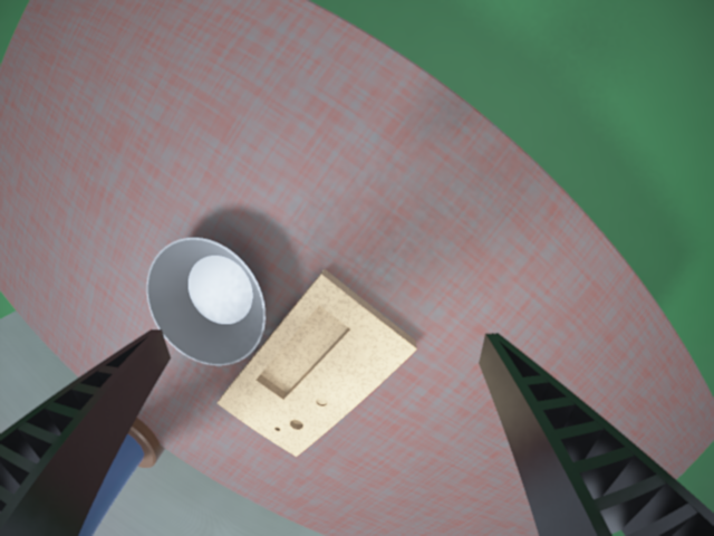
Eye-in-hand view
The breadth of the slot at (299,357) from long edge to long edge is 3.2 cm.
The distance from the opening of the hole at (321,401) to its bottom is 0.3 cm.
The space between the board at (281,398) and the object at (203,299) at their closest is 1.7 cm.
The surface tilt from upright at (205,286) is 90 degrees.
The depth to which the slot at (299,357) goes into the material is 1.2 cm.
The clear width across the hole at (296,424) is 1.4 cm.
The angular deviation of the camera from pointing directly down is 17 degrees.
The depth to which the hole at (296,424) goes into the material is 0.8 cm.
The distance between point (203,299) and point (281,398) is 11.6 cm.
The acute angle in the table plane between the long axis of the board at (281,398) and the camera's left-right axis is 51 degrees.
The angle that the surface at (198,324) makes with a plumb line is 32 degrees.
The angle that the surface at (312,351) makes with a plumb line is 90 degrees.
